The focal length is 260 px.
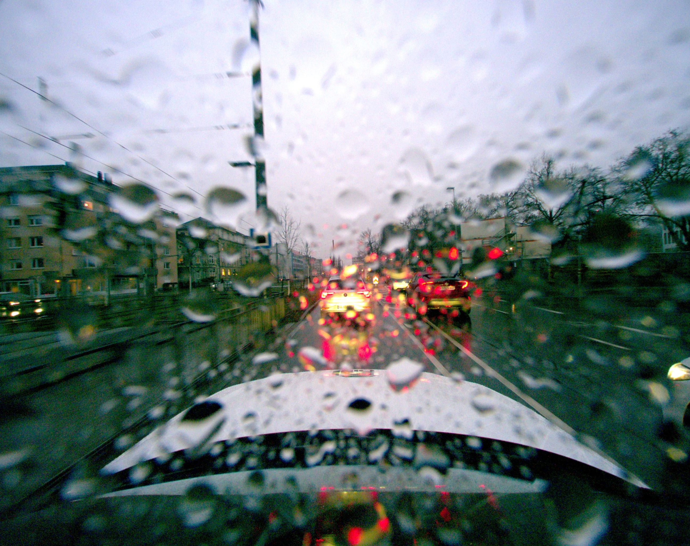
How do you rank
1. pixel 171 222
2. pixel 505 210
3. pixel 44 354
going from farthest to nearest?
pixel 505 210 → pixel 171 222 → pixel 44 354

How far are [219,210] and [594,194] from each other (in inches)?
983

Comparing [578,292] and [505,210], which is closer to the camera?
[578,292]

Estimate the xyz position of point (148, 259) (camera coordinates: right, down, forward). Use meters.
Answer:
(-36.72, -2.10, 47.10)

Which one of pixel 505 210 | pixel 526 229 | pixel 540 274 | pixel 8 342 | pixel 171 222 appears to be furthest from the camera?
pixel 505 210

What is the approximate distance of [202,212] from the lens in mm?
6585

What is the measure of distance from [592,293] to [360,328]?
2197 cm

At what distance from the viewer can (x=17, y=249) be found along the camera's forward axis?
33478 mm

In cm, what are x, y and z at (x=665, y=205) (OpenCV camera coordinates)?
(4584, -947, 3746)

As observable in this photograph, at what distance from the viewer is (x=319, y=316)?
7733mm

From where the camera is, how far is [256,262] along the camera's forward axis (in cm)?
4062

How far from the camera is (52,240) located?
33.5m

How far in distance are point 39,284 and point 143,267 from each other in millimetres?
13346

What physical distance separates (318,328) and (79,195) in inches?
252

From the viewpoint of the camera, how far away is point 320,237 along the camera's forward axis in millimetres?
7278

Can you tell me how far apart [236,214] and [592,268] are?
25.3 metres

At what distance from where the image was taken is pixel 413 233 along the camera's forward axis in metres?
59.1

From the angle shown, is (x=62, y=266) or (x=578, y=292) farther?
(x=62, y=266)

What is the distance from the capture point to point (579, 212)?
19968mm

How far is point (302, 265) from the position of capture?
287 inches

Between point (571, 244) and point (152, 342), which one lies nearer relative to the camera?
point (152, 342)

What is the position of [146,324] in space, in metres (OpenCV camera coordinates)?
(-6.82, 1.76, 8.67)

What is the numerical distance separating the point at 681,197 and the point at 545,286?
40.2 metres
